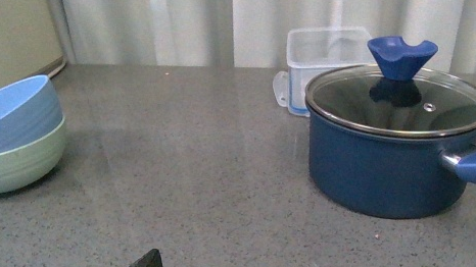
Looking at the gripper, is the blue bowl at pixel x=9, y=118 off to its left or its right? Hmm, left.
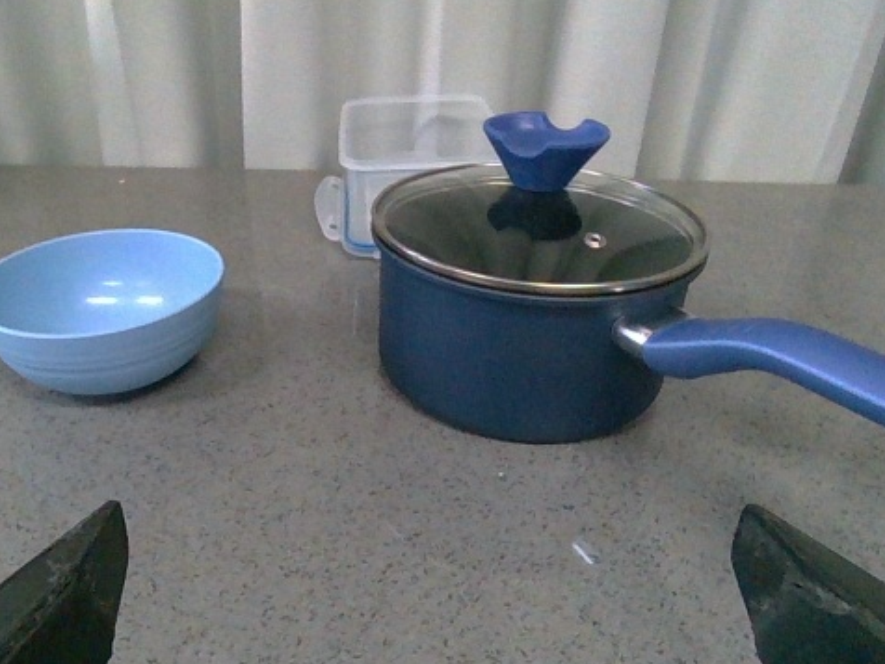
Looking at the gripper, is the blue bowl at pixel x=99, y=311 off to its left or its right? Hmm, left.
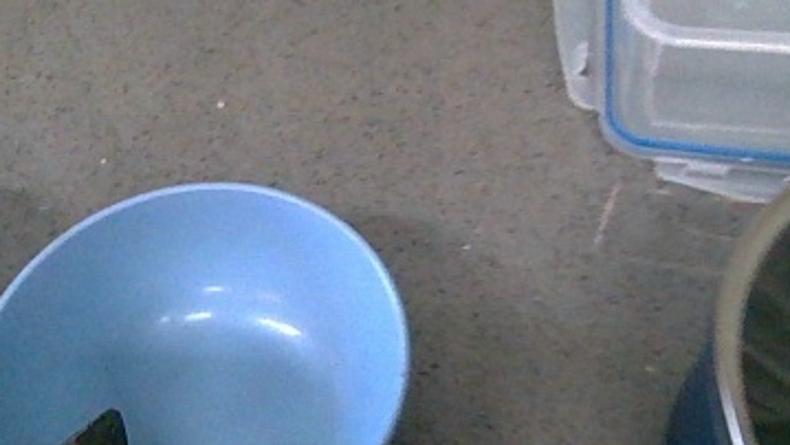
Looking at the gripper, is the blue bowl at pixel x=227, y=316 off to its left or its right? Hmm, left.
